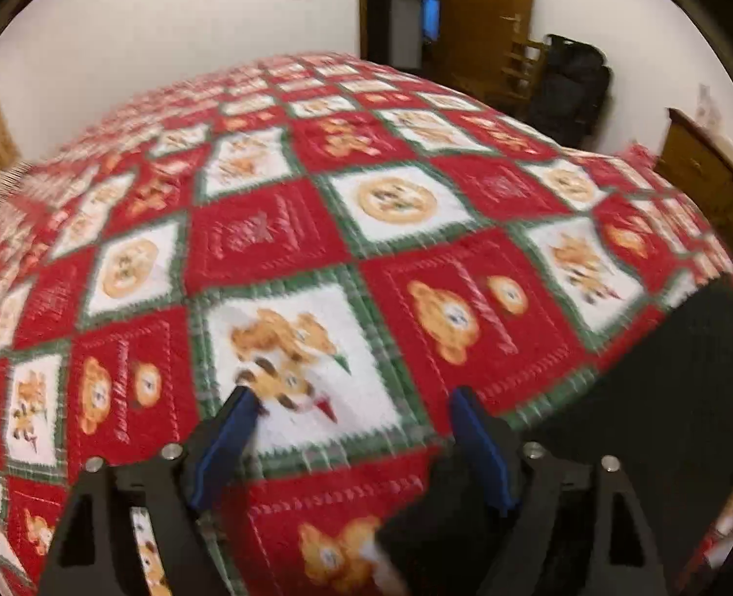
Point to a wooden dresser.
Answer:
[701,174]

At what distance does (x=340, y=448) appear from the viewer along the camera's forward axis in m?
0.102

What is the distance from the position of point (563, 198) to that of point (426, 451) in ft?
0.785

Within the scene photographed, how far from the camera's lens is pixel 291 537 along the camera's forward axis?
0.079 meters

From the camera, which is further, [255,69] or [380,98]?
[255,69]

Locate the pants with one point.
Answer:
[627,418]

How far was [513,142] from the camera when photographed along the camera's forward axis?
0.283 m

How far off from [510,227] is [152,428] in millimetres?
229

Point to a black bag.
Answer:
(569,96)

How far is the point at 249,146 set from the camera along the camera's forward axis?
10.16 inches

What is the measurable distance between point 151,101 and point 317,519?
1.162 meters

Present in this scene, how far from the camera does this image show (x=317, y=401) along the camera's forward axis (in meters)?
0.113

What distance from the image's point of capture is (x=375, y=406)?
0.370 ft

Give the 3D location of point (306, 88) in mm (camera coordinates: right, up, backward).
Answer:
(-94, 352, -406)

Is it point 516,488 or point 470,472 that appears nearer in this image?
point 516,488

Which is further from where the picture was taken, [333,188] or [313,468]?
[333,188]

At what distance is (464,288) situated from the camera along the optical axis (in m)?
0.148

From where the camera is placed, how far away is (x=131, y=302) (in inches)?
5.51

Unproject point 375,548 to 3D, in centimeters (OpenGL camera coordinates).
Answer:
(0.4, -8.8, -7.9)

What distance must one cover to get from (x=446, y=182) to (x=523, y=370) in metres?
0.147
